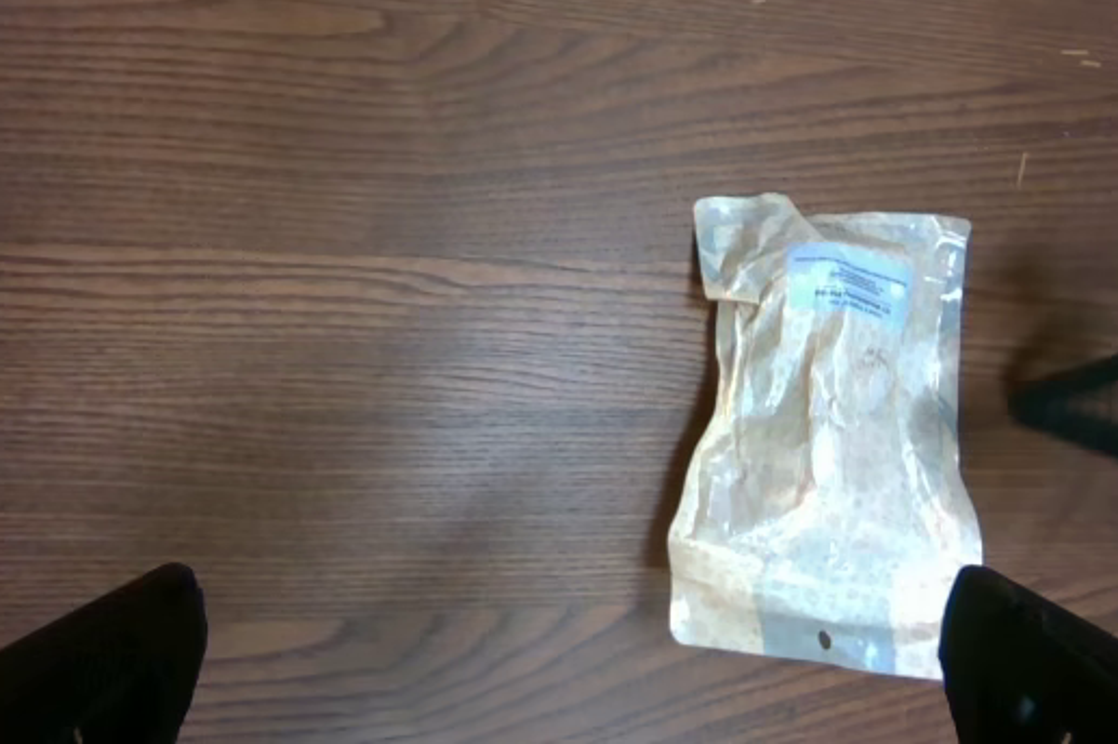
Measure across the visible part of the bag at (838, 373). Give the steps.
Actual span ≈ 21.6 cm
Opposite edges: (816, 660), (851, 216)
Apparent span = √((851 − 816)² + (660 − 216)²) = 445 px
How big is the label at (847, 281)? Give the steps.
Actual span ≈ 5.7 cm
Opposite edges: (788, 270), (909, 294)
Apparent span = √((909 − 788)² + (294 − 270)²) = 123 px
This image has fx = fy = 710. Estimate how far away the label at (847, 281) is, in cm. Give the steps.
Depth = focal length × actual span ÷ apparent span = 710 × 5.7 ÷ 123 = 32.9 cm
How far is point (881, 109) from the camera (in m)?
0.390
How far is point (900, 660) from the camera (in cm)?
30.6
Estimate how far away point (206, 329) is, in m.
0.309
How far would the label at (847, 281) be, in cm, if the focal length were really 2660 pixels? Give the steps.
Depth = focal length × actual span ÷ apparent span = 2660 × 5.7 ÷ 123 = 123.3 cm
